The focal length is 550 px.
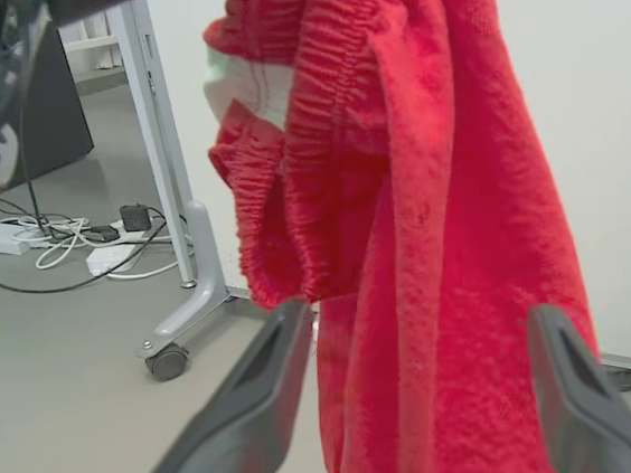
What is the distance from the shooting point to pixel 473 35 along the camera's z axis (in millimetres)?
121

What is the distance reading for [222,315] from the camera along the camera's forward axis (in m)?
1.10

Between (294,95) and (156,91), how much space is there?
0.84 metres

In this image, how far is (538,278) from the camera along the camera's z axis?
0.13 meters

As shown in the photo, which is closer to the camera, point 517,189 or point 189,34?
point 517,189

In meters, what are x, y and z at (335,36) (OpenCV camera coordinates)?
(0.004, -0.042, 0.121)

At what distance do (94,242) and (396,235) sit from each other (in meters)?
1.43

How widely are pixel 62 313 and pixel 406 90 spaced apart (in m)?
1.20

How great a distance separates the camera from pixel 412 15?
4.79 inches

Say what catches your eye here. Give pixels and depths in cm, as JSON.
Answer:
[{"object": "cloth", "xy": [430, 228], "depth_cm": 12.1}]

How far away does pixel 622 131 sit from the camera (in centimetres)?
59.6

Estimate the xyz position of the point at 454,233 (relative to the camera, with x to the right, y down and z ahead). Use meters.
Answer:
(0.034, -0.001, 0.132)

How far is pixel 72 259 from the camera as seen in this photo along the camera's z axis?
140.7 centimetres

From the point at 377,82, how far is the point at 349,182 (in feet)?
0.08

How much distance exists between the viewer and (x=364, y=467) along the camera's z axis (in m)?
0.14

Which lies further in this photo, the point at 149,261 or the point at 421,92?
the point at 149,261

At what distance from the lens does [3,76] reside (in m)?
0.10

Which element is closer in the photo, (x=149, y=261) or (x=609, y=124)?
(x=609, y=124)
